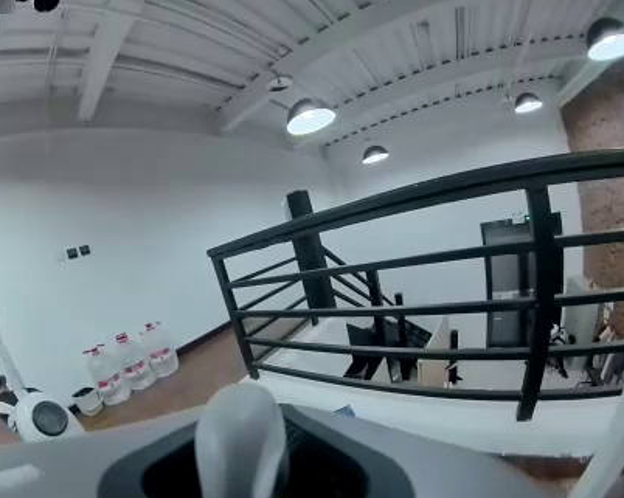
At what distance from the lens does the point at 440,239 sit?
4943mm

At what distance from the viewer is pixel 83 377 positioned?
4.108 ft

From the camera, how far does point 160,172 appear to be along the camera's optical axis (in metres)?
2.295

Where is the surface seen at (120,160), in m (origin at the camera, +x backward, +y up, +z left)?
(-1.903, 1.019, 1.915)

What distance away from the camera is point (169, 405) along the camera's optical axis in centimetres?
126.6

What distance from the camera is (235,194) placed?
10.589ft

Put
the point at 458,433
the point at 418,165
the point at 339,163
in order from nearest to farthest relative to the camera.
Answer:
the point at 458,433 < the point at 418,165 < the point at 339,163

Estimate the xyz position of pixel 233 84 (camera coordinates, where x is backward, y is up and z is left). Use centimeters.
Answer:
(-265.6, 215.2, 89.4)

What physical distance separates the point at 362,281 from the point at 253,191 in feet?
6.862

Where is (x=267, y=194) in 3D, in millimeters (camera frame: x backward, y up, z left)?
(-3830, 911, 708)

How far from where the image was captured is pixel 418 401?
35.59 inches

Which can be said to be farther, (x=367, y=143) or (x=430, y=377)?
(x=367, y=143)

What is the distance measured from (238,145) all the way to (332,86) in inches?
67.89

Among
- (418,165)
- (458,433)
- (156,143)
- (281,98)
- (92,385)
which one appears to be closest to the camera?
(458,433)

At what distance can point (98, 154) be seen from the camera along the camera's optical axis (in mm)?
1711

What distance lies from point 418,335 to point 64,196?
6336mm

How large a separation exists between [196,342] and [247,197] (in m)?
2.190

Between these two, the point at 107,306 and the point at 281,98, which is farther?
the point at 281,98

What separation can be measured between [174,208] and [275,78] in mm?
1748

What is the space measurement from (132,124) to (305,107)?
6.156 feet

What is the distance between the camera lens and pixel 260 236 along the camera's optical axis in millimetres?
1067

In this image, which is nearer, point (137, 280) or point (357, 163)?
point (137, 280)

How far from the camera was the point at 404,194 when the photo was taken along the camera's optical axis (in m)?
0.748
